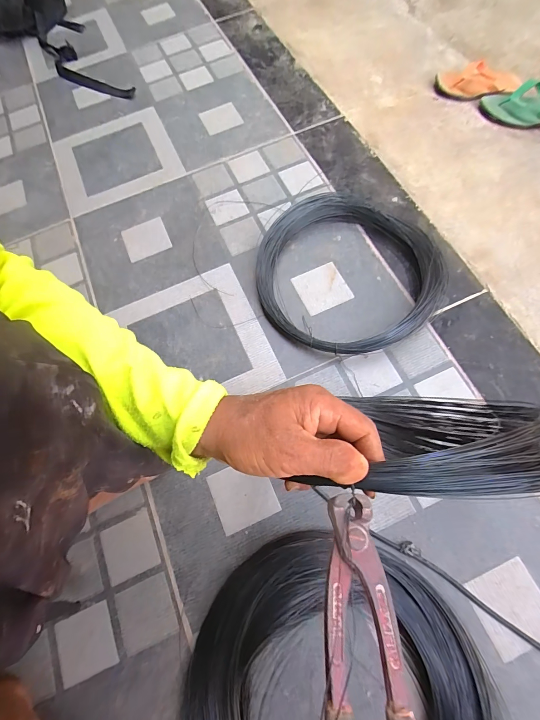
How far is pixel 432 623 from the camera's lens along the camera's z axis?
35.9 cm

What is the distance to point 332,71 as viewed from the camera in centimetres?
76.9

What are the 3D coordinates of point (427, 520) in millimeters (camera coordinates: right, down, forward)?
(207, 212, 429)

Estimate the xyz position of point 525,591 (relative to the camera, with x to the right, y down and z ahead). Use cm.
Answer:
(30.8, 27.9, 39.2)

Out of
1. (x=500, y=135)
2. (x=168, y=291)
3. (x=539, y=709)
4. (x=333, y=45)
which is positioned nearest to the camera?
(x=539, y=709)

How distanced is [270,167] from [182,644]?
792mm

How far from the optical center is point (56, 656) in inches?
16.19

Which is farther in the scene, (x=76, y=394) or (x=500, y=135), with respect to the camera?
(x=500, y=135)

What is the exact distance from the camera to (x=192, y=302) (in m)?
0.57

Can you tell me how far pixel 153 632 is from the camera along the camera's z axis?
0.41 metres

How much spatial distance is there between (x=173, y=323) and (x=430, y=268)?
1.396ft

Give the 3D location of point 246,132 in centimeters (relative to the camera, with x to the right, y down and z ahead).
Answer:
(-5.1, -48.6, 69.6)

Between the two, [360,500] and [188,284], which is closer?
[360,500]

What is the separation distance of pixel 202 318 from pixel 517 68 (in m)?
0.97

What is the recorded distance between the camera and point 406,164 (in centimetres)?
63.1

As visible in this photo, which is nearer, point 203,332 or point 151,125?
point 203,332

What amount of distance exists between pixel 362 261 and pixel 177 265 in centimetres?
33.3

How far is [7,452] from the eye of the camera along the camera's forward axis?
4.79 inches

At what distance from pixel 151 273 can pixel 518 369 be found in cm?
62.0

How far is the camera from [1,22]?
0.80 metres

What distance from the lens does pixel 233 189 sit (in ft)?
2.11

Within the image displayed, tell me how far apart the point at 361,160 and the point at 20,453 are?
71.7 centimetres

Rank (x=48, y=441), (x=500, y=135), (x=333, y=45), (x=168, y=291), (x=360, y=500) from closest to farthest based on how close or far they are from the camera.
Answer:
(x=48, y=441) < (x=360, y=500) < (x=168, y=291) < (x=500, y=135) < (x=333, y=45)
